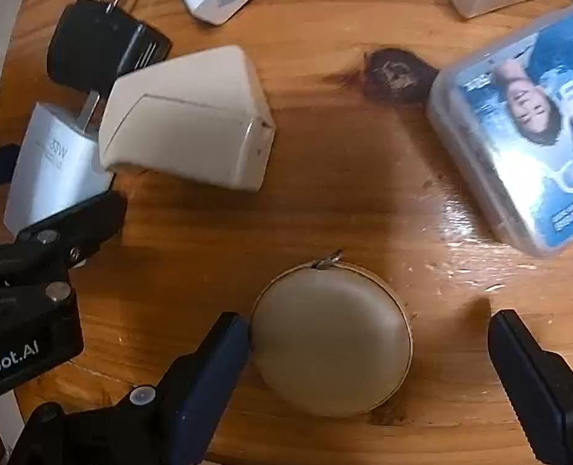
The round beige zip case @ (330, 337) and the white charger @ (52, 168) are 4.6 inches apart.
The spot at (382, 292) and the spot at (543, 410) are 2.3 inches apart.
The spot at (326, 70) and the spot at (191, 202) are 2.6 inches apart.
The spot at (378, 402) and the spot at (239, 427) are 2.5 inches apart.
